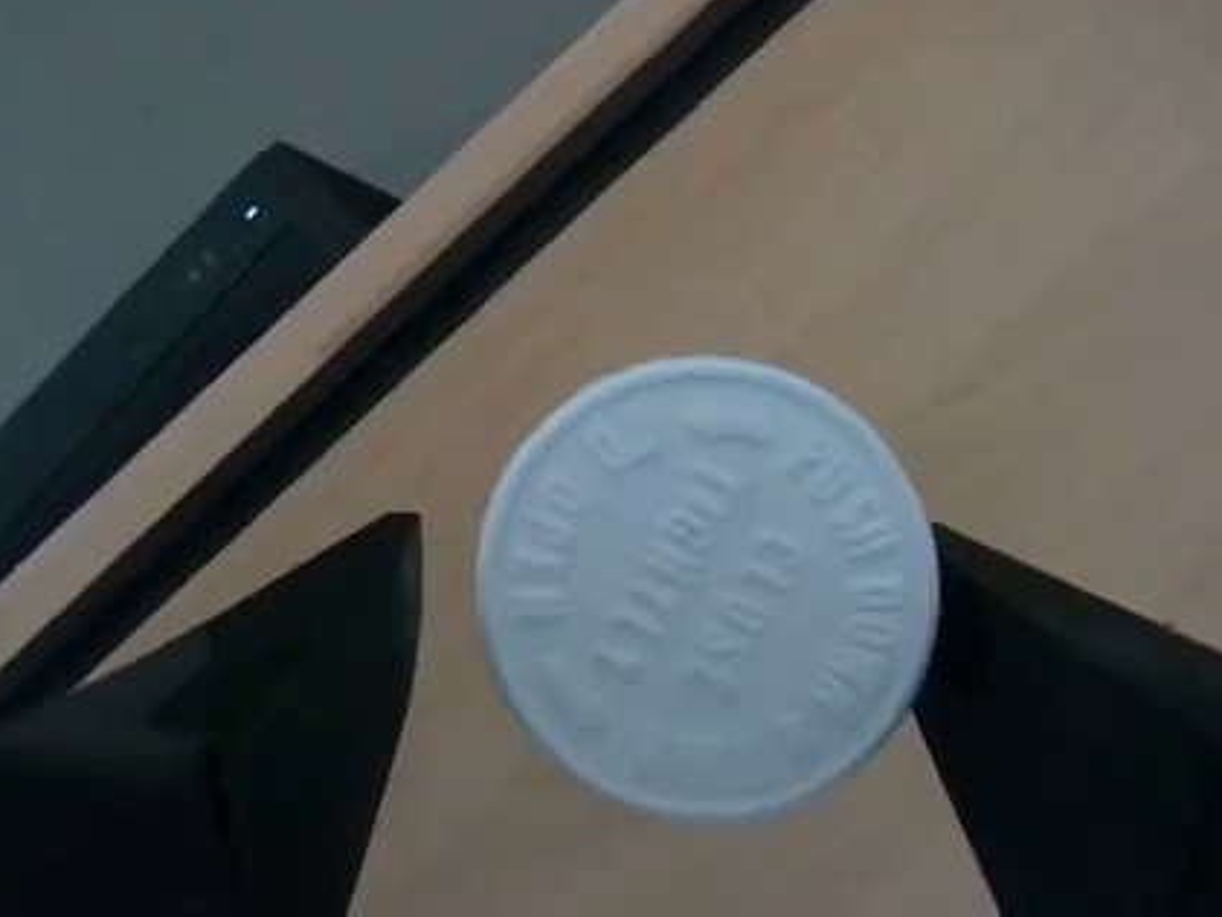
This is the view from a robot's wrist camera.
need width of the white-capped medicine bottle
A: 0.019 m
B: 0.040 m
B
